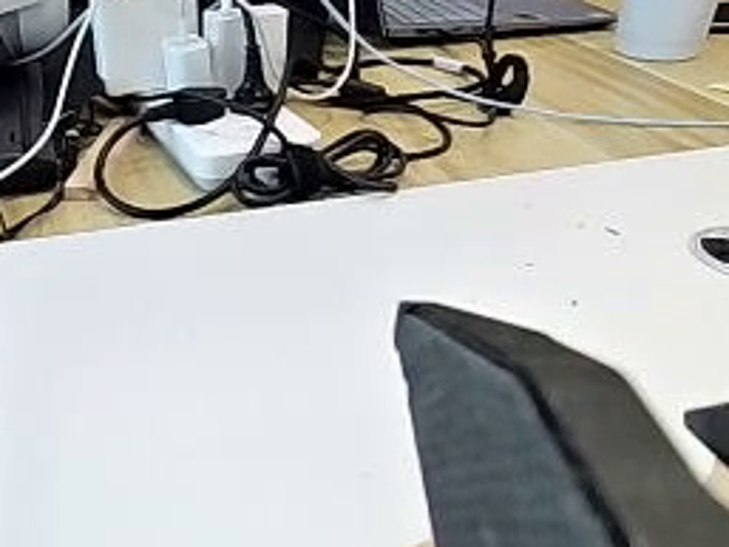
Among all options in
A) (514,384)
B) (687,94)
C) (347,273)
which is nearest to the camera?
(514,384)

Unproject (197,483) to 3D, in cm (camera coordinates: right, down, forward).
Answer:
(-6.3, 7.9, 31.6)

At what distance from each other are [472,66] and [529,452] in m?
0.768

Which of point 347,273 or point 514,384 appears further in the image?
point 347,273

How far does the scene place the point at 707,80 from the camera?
0.783 metres

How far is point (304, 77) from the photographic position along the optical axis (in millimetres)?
721

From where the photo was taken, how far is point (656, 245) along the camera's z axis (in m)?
0.509

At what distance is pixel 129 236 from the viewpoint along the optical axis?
48.0 centimetres

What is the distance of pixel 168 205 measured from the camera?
0.531 meters

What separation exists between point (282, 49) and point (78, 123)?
0.159m

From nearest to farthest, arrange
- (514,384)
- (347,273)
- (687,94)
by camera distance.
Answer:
(514,384) < (347,273) < (687,94)

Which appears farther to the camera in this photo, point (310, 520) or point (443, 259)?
point (443, 259)

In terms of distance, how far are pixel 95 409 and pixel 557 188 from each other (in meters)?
0.336

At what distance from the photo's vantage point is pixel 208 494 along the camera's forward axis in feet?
1.025

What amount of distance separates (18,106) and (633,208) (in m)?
0.417

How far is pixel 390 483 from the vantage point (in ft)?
1.074

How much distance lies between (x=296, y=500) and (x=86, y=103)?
41.3 centimetres

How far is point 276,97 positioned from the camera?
23.70 inches

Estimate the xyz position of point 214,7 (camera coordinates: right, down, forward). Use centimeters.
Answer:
(-10.7, -19.0, 60.9)

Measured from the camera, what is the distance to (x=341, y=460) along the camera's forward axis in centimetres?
33.6

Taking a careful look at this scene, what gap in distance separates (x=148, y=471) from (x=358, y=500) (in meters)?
0.080

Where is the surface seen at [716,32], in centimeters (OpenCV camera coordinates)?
(32.2, -22.6, 90.4)

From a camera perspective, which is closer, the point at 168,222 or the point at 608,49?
the point at 168,222
